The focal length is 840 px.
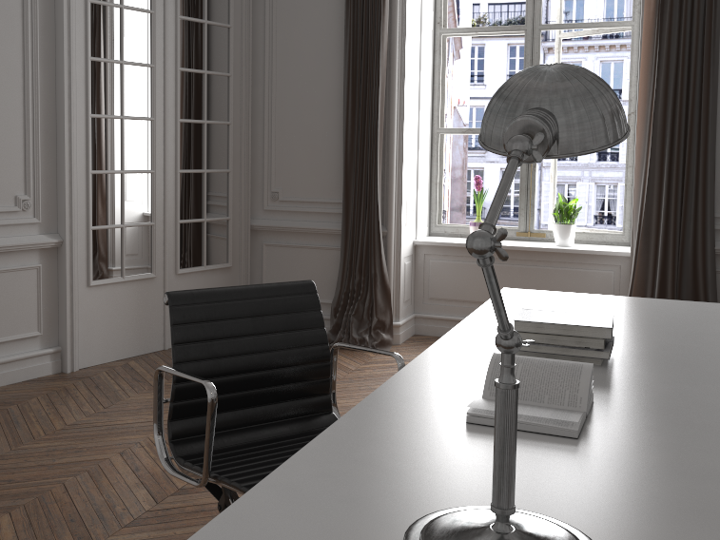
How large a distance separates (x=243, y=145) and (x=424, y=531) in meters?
4.96

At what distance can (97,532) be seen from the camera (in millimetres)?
2890

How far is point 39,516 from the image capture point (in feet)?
9.84

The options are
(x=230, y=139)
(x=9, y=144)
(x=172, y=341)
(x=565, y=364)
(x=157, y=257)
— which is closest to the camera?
(x=565, y=364)

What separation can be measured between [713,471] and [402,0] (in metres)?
4.56

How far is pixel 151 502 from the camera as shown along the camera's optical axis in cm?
315

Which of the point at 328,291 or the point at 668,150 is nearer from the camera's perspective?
the point at 668,150

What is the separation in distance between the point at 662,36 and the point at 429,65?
172 cm

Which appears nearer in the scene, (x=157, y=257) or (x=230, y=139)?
(x=157, y=257)

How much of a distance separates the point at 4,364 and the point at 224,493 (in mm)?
2983

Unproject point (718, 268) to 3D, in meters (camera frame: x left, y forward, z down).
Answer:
(-2.14, 5.13, -0.01)

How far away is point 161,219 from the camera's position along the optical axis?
17.6 feet

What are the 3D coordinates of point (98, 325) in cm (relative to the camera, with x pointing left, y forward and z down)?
(158, 506, 34)

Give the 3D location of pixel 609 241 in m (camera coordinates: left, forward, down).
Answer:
(-1.75, 5.97, -0.20)

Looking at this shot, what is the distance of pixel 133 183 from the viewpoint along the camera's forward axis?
5.17 meters

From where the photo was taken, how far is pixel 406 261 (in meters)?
5.93

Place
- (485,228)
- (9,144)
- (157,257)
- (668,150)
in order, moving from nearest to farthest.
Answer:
(485,228) < (9,144) < (668,150) < (157,257)

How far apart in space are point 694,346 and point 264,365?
50.0 inches

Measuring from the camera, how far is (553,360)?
76.0 inches

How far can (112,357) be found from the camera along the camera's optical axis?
5178 mm

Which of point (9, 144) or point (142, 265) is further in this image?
point (142, 265)

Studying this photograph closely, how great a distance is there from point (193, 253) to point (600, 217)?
188 inches

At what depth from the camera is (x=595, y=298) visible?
11.0 feet
